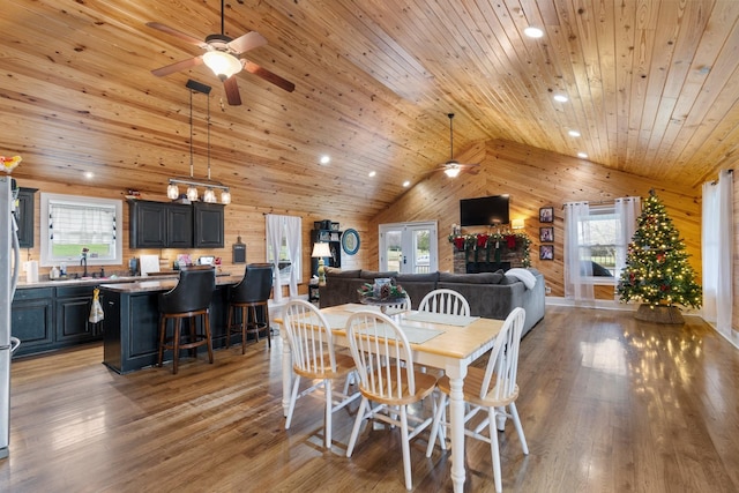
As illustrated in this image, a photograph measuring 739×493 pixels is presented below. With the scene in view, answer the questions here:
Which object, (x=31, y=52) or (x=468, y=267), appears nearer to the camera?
(x=31, y=52)

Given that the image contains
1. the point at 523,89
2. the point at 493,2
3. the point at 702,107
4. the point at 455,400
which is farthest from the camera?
the point at 523,89

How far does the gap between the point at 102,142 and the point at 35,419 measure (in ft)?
11.6

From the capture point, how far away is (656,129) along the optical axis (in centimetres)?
434

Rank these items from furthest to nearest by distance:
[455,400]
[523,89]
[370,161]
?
[370,161] > [523,89] > [455,400]

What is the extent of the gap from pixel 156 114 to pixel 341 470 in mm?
4718

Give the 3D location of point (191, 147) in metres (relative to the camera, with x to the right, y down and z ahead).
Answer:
(-2.69, -1.50, 5.43)

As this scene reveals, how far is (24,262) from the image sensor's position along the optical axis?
16.2 feet

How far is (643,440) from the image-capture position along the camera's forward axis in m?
2.40

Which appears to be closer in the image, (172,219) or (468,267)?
(172,219)

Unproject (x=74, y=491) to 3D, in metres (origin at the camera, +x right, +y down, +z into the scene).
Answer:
(-1.60, 1.33, 1.95)

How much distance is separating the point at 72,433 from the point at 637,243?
7819 millimetres

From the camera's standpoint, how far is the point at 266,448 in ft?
7.74

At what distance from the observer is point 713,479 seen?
1999 millimetres

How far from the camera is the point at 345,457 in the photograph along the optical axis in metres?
2.24

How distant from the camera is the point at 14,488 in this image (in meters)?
1.97

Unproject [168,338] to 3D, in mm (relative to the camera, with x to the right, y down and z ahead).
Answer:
(-2284, 1047, 4082)

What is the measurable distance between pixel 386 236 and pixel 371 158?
11.1ft

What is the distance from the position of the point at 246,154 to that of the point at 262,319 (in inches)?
110

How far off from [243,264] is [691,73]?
7.22 meters

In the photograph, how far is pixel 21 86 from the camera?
146 inches

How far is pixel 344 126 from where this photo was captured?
6.09 m

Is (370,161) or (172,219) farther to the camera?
(370,161)
